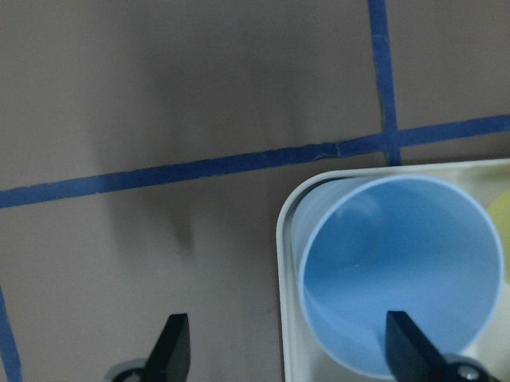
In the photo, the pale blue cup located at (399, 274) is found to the right of the gripper.
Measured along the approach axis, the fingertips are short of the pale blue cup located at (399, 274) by 1.1 in.
